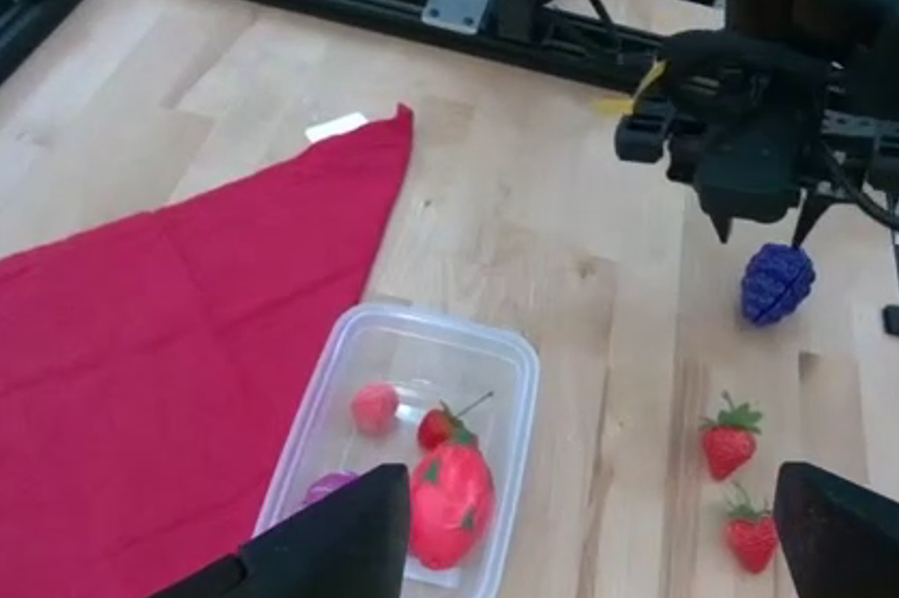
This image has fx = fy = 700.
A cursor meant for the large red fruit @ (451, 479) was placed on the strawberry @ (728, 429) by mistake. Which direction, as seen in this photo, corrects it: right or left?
left
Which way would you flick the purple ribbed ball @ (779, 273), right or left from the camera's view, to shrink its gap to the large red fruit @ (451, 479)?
left
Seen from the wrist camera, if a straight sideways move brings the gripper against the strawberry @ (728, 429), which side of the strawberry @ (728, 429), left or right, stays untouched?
right
